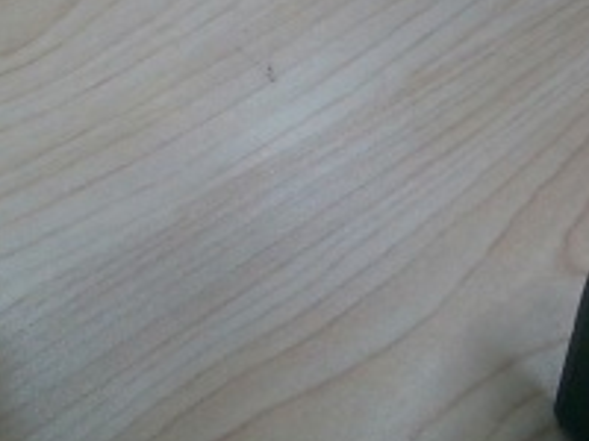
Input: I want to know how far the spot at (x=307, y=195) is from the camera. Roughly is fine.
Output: Approx. 114 mm.
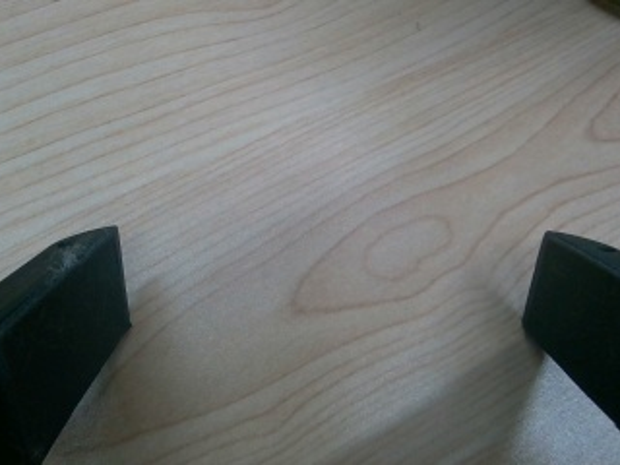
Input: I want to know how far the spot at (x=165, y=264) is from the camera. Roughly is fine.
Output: Approx. 101 mm.
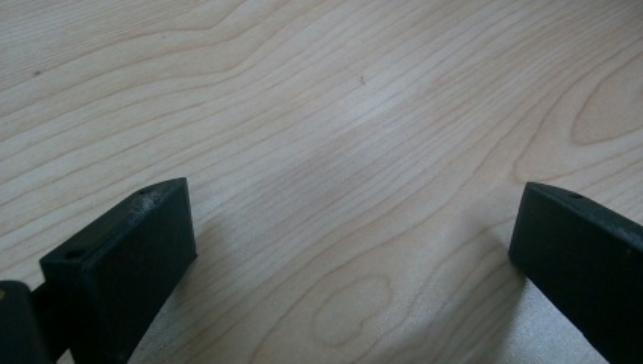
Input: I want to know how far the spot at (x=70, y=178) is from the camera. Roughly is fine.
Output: Approx. 106 mm.
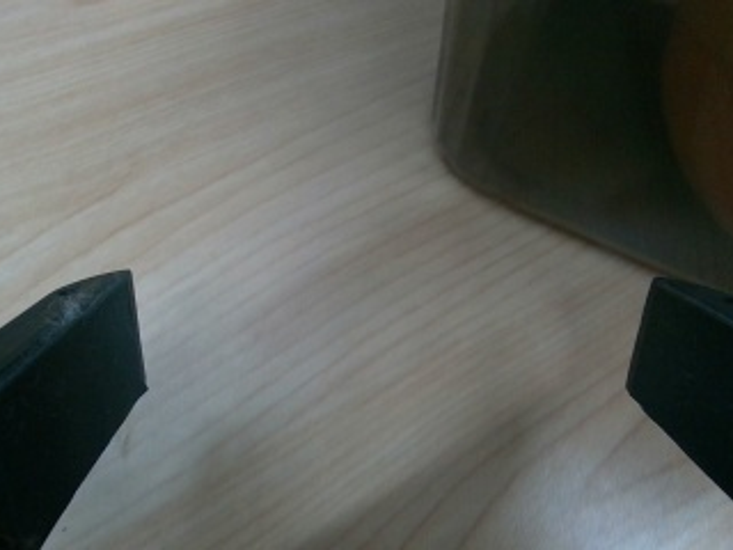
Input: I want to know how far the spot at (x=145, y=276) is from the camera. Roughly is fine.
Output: Approx. 131 mm.
